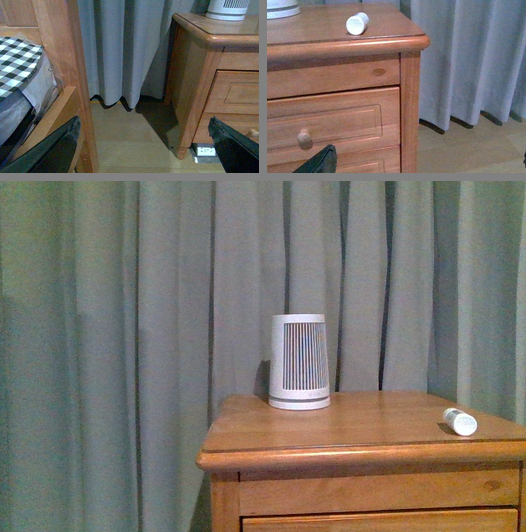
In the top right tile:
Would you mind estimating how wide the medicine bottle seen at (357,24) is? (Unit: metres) 0.032
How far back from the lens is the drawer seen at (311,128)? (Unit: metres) 0.448
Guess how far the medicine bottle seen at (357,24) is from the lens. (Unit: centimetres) 39.0
